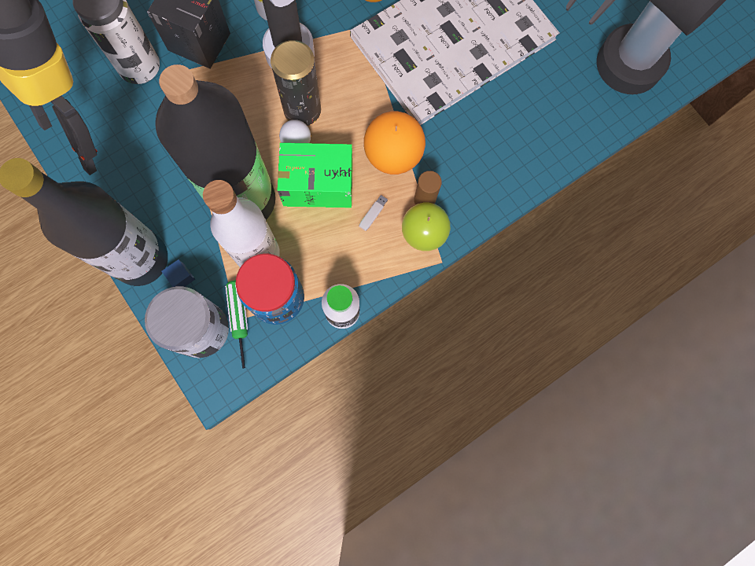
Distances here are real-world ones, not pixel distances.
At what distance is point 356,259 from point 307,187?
119mm

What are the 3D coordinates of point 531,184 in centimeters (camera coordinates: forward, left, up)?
(86.2, -21.5, 13.8)

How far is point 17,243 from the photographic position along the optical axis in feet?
4.816

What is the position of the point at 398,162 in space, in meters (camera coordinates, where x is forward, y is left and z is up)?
(0.802, -0.027, 0.157)

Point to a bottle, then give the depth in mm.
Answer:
[237, 223], 657 mm

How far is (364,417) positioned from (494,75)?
2.695ft

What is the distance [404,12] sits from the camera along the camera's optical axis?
2.929 feet

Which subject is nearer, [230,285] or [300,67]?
[300,67]

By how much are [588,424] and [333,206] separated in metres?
0.472

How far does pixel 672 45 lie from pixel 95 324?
4.224 ft

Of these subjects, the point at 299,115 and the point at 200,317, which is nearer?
the point at 200,317

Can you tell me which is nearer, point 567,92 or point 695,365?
point 695,365

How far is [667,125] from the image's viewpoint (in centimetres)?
156.9

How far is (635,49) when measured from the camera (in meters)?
0.829

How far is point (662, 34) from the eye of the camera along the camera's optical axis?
78.3 cm

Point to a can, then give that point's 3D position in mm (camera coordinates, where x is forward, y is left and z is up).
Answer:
[296, 81], at (748, 98, 245)

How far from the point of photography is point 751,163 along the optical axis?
1.553 m

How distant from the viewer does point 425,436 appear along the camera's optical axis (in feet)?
4.590

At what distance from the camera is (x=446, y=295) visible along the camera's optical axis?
146.6 cm
